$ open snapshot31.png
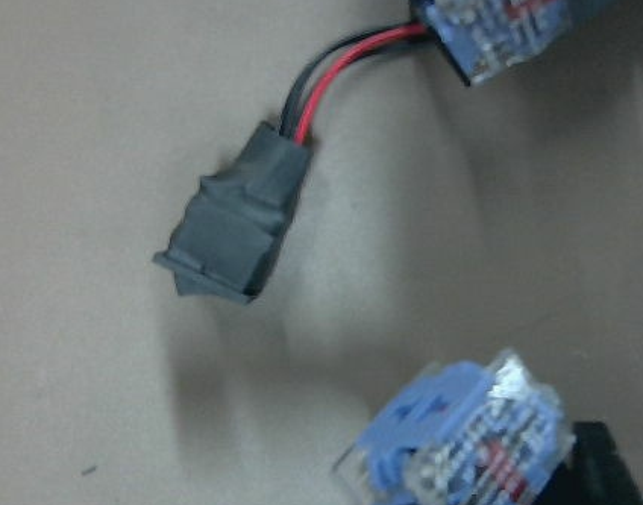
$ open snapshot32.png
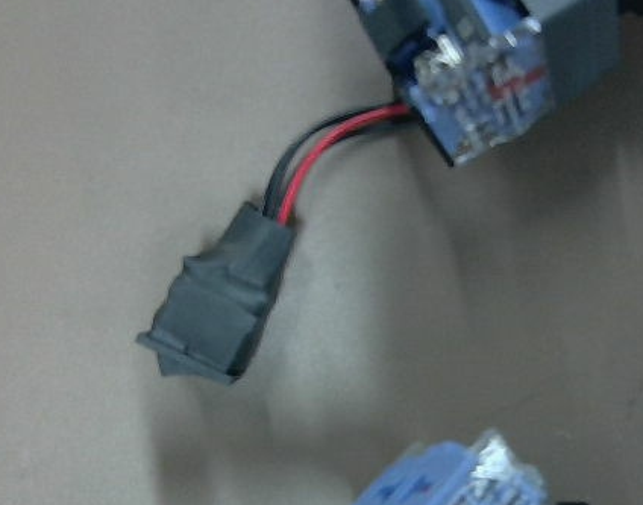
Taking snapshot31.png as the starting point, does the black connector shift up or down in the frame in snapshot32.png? down
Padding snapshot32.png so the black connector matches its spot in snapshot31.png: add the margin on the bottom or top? bottom
